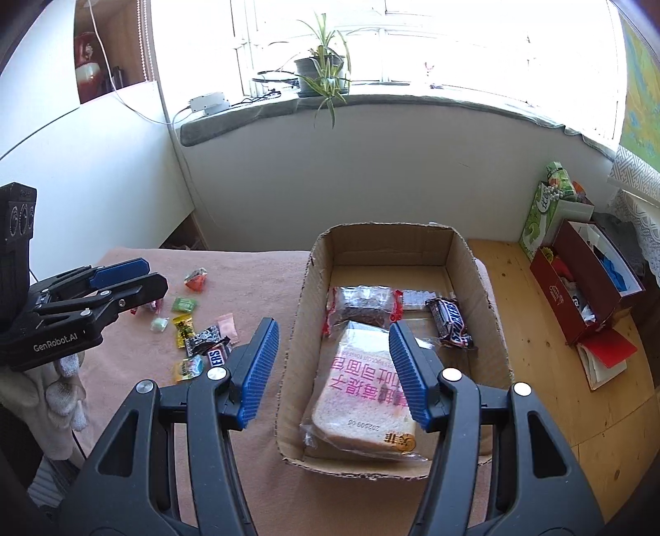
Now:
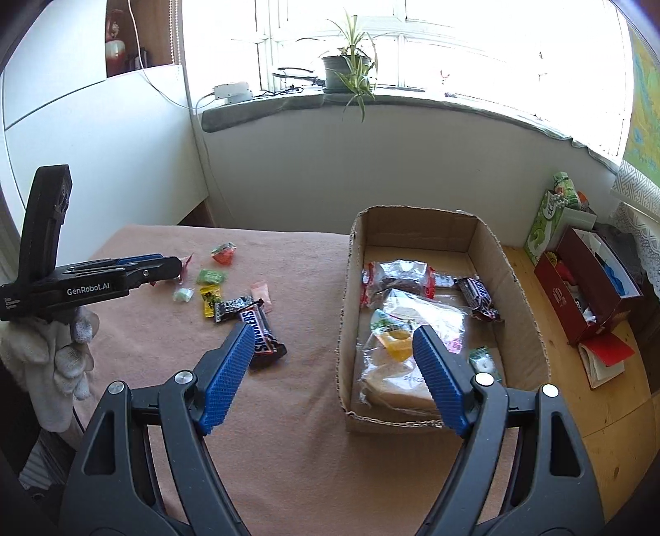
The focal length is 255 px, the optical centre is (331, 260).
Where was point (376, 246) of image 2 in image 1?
[344, 266]
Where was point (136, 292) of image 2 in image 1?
[118, 322]
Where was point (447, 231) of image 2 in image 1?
[421, 246]
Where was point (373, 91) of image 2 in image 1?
[347, 91]
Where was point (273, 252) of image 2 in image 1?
[242, 277]
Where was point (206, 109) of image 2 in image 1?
[183, 123]
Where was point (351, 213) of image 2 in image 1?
[335, 219]
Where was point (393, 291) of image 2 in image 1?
[350, 323]
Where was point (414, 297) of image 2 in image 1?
[373, 328]
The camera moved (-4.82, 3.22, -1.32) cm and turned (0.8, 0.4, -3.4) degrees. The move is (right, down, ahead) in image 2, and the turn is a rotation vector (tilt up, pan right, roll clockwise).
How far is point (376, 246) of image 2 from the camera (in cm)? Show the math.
Same point in image 1: (344, 266)
Lens distortion: small
Corrected for the turn = (344, 266) rotated by (-0.8, -0.4, 3.4) degrees = (342, 270)
Parallax in x = 342 - 376 = -34 px
Pixels from centre = 342 - 331 = 11 px
Depth = (focal length · move right - pixels from centre · move ahead) / parallax = (255 · (-4.82) - 11 · (-1.32)) / (-34) = (-1229.1 - (-14.52)) / (-34) = -1214.58 / (-34) = 35.7 cm
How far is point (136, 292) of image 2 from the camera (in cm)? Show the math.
Same point in image 1: (118, 322)
Lens distortion: too large to triangulate
Depth ≈ 30.9 cm
